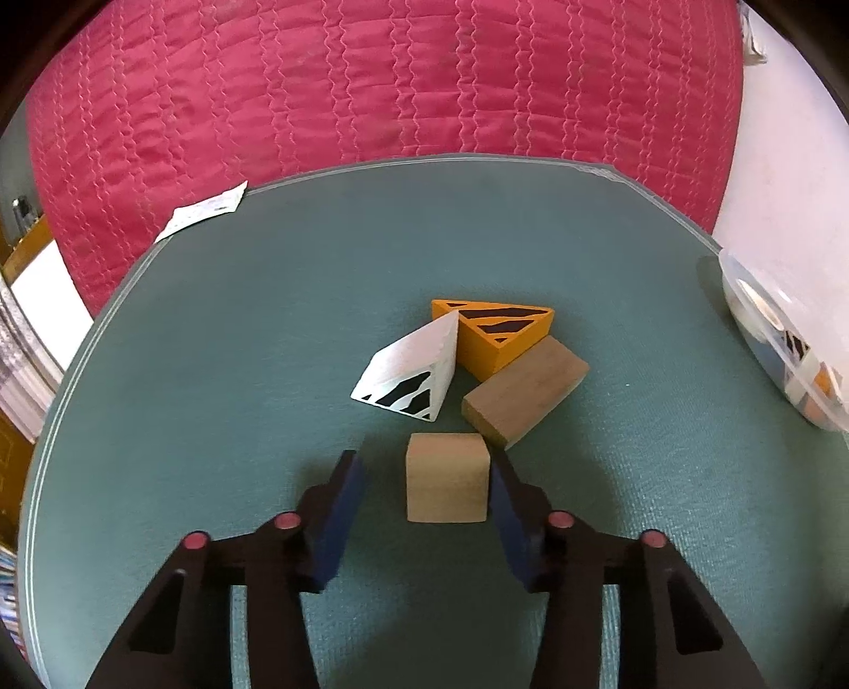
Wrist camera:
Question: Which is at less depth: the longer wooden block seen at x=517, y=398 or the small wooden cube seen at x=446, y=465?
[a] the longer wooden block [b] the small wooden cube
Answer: b

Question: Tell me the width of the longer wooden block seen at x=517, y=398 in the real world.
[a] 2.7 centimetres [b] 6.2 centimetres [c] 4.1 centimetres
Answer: a

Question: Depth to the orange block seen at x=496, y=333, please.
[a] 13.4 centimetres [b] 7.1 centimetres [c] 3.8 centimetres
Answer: a

